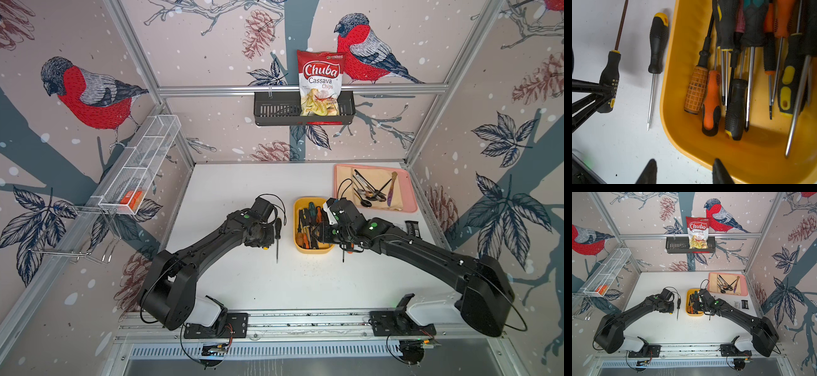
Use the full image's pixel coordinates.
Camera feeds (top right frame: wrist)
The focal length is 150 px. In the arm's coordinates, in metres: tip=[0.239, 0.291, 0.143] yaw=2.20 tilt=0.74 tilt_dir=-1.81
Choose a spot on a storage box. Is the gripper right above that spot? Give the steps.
Storage box: at (677, 40)
Spot straight below the gripper: (725, 131)
Gap right in the image ≈ -0.052 m
Gap up in the image ≈ 0.106 m
Image right, in the arm's axes = (cos(yaw), sin(yaw)) = (cos(2.20), sin(2.20)) = (-0.589, 0.808)
Image up, in the arm's axes = (-sin(yaw), cos(yaw)) = (-0.808, -0.589)
Move = gap right × image right + gap up × image up = -0.052 × (-0.589, 0.808) + 0.106 × (-0.808, -0.589) = (-0.055, -0.104) m
Goal = tip + move = (0.239, 0.291) + (-0.055, -0.104) = (0.184, 0.187) m
Distance to move = √((-0.055)² + (-0.104)²) = 0.118 m
Lined up (within 0.02 m)? 0.118 ≥ 0.02, so no
